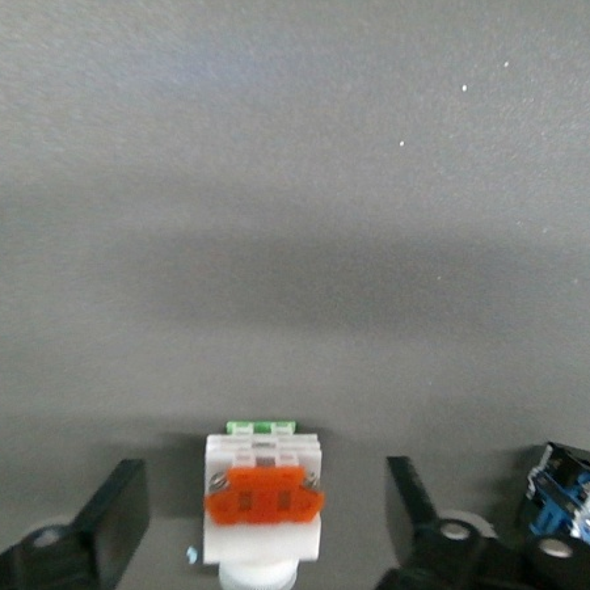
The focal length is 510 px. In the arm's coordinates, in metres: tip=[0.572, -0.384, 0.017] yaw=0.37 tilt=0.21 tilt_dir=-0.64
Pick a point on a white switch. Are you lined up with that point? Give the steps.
White switch: at (264, 500)
Going straight down, the gripper lands at: (267, 499)
Error right in the picture ≈ -0.002 m
Error up in the picture ≈ 0.007 m
Picture right, in the arm's axes = (cos(yaw), sin(yaw)) = (cos(0.37), sin(0.37)) = (0.932, 0.362)
Picture up, in the arm's axes = (-sin(yaw), cos(yaw)) = (-0.362, 0.932)
Move = error right × picture right + error up × picture up = -0.002 × (0.932, 0.362) + 0.007 × (-0.362, 0.932) = (-0.004, 0.006) m
Target = tip + move = (0.572, -0.384) + (-0.004, 0.006) = (0.568, -0.378) m
Length of the move = √((-0.004)² + 0.006²) = 0.007 m
Lined up (within 0.02 m)? 0.007 < 0.02, so yes
